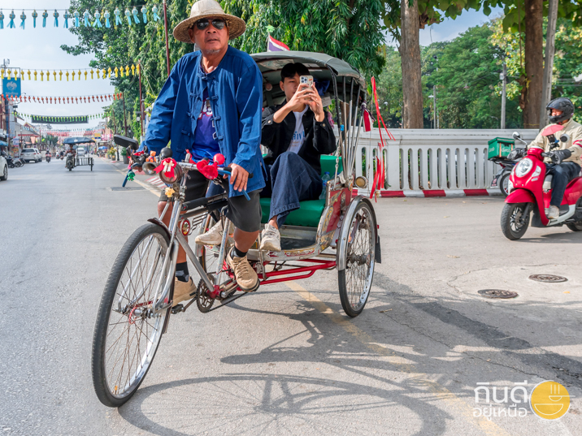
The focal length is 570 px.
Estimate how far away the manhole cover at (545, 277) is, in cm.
494.9
